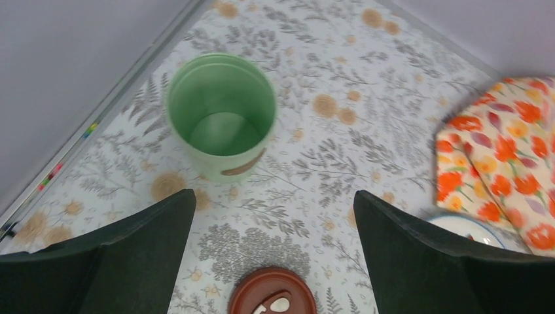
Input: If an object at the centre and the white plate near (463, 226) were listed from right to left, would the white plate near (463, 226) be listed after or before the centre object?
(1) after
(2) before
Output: 2
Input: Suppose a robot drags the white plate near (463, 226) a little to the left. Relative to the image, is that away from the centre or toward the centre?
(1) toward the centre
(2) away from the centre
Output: 1
